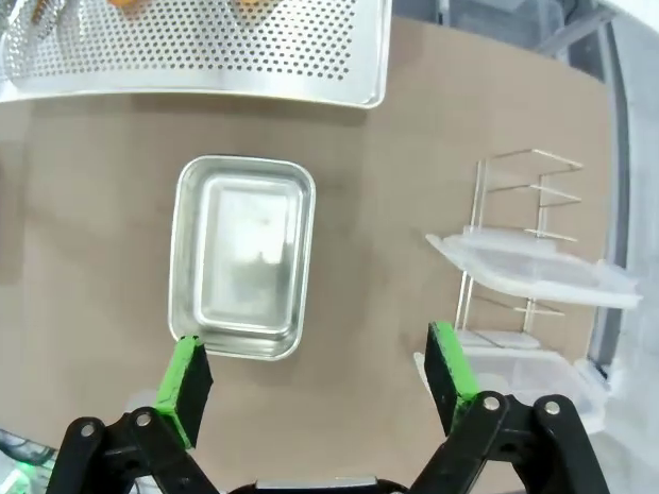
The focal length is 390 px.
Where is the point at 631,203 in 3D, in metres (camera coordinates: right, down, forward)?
(1.299, -0.193, 1.294)

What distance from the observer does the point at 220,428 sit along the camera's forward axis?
15.72 inches

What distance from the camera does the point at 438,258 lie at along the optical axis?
0.409 meters

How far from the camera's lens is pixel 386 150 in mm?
407

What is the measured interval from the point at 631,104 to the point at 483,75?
1434mm

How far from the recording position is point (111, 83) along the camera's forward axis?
295 millimetres

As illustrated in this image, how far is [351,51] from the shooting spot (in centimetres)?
30.3

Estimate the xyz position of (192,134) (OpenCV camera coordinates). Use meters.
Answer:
(-0.151, -0.125, 0.397)

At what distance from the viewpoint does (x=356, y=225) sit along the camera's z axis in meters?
0.405

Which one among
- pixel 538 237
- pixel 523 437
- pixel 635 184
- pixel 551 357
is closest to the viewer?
pixel 523 437

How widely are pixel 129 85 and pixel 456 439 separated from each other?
35.8cm

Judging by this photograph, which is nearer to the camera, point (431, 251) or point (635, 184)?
point (431, 251)

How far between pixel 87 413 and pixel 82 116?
374mm

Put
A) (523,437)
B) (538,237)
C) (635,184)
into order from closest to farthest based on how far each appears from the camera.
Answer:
1. (523,437)
2. (538,237)
3. (635,184)

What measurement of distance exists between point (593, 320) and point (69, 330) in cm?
67.0

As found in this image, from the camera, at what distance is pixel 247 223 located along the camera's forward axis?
1.310ft

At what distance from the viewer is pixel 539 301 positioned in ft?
1.365

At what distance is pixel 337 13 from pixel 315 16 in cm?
2.0

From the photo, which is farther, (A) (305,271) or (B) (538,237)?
(B) (538,237)

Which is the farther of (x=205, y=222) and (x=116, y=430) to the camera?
(x=205, y=222)

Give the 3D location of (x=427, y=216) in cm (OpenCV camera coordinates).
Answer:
(10.7, -3.4, 40.9)

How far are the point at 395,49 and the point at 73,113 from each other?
0.404 metres

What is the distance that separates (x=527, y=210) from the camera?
0.416 metres
